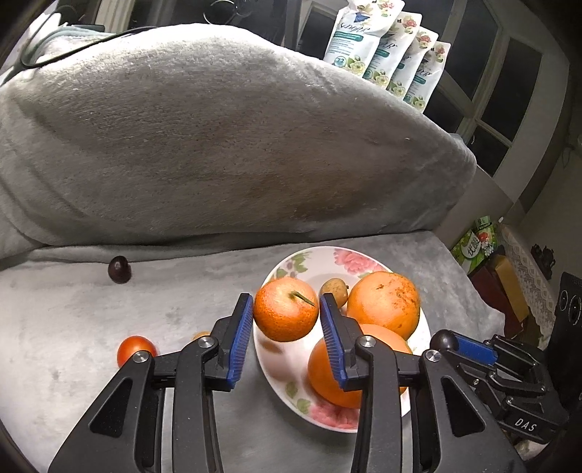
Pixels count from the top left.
Roughly how far is the small orange mandarin located at [286, 314] from the dark fruit located at [119, 269] in the actual scene? -> 15.7 cm
Roughly how far is the flowered plate located at [282, 375] from the spot at [130, 243] in the actual scene? -> 18.4 cm
Roughly how far is the spot at [247, 290] from the big grey cushion located at [218, 146] in the actual scene? -> 12.8 cm
Roughly how far is the spot at [130, 184] from the spot at [218, 398] in the actual scene? -> 17.0 cm
Roughly how far is the spot at [307, 197] from the spot at [380, 272] in the actual scene? -> 9.9 cm
